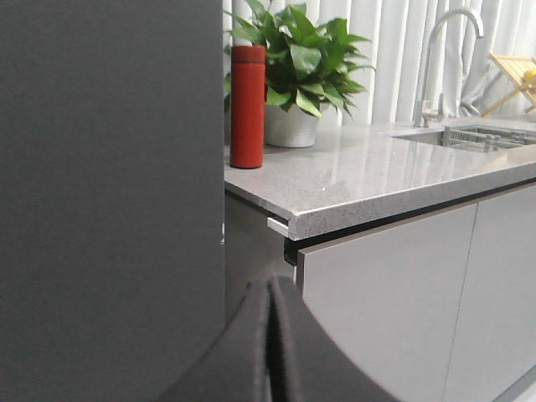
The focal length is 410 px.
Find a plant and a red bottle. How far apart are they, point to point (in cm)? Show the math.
Plant: pixel (310, 63), depth ≈ 93.2 cm
Red bottle: pixel (248, 59), depth ≈ 76.1 cm
Difference across the image ≈ 13.9 cm
Depth difference = 93.2 − 76.1 = 17.1 cm
Straight-line distance = √(difference across the image² + depth difference²) = √(13.9² + 17.1²) = 22.0 cm
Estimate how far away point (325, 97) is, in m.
1.032
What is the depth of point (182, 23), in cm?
41.1
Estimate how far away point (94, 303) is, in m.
0.423
